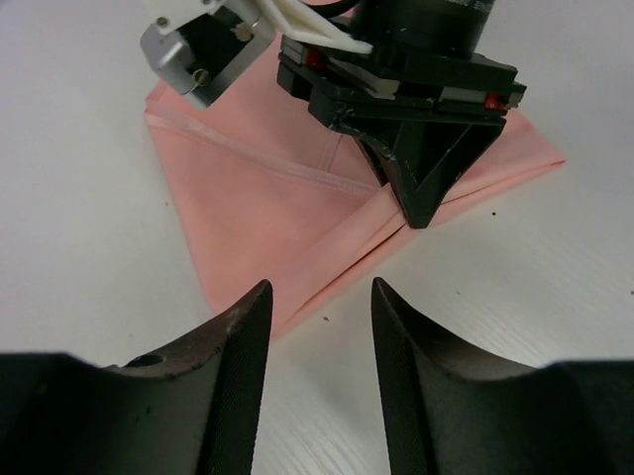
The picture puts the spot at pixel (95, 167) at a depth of 321 millimetres.
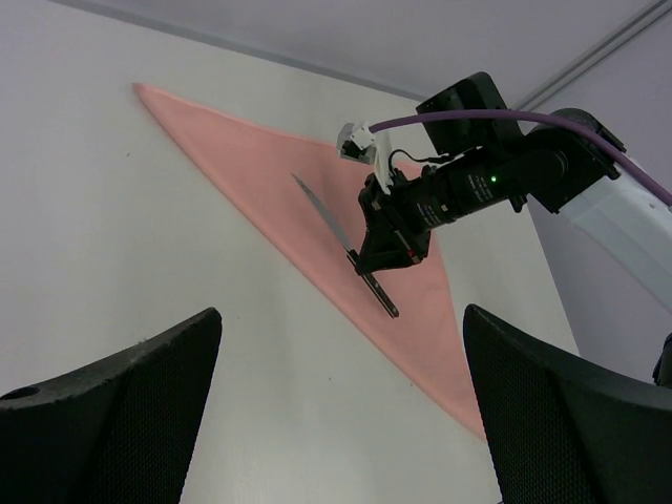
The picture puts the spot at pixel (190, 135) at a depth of 532 millimetres.
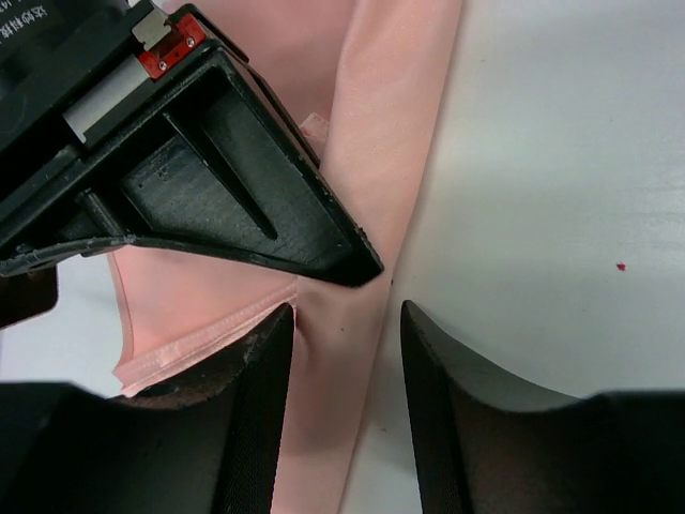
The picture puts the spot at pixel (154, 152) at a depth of 129 millimetres.
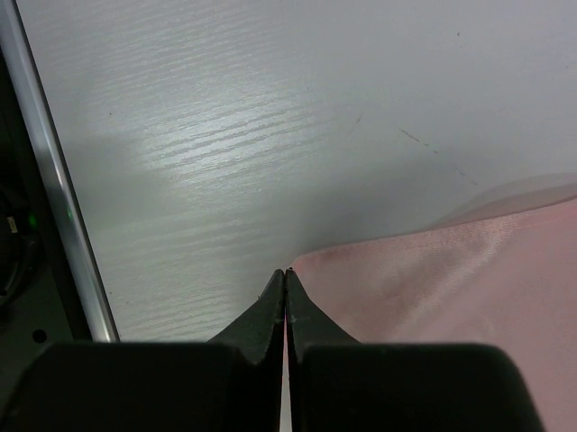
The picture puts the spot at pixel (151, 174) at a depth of 159 millimetres.
